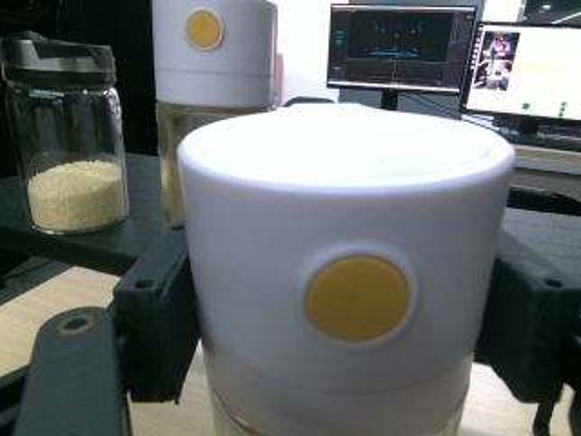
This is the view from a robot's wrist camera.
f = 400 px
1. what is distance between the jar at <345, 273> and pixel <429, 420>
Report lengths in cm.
3.4 cm
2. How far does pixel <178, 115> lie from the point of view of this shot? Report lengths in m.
0.182 m
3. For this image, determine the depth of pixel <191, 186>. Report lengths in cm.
5.5 cm
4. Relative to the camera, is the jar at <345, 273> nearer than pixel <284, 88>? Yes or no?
Yes
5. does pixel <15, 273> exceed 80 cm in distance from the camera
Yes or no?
Yes
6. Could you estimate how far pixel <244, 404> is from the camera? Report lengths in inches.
2.5 in
